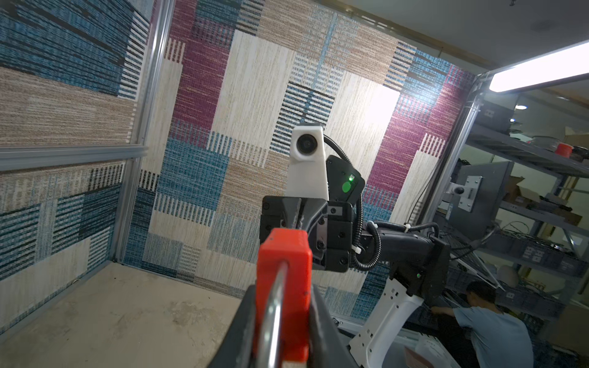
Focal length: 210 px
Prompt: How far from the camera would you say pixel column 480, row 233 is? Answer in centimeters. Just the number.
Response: 58.7

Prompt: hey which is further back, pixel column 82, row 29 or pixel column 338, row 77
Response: pixel column 338, row 77

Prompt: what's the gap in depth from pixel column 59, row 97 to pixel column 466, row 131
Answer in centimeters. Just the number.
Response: 27.1

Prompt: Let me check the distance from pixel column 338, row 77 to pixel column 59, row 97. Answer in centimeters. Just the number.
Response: 69.7

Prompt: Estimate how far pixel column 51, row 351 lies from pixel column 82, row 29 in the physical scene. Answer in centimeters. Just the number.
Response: 62.6

